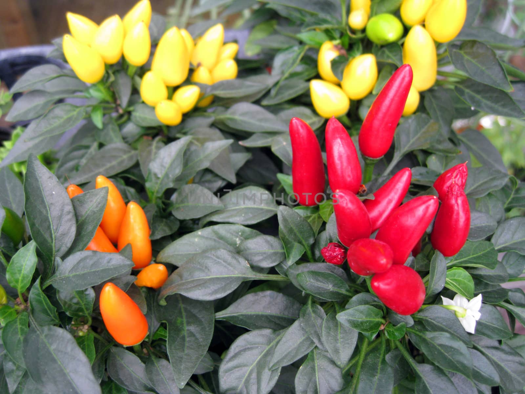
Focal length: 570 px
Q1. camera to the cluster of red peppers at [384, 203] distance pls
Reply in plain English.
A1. That's 25.4 cm.

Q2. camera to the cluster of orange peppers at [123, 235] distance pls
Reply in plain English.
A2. That's 28.3 cm.

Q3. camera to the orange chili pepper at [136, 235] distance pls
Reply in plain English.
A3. That's 28.0 cm.

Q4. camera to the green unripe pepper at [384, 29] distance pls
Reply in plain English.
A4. That's 33.4 cm.

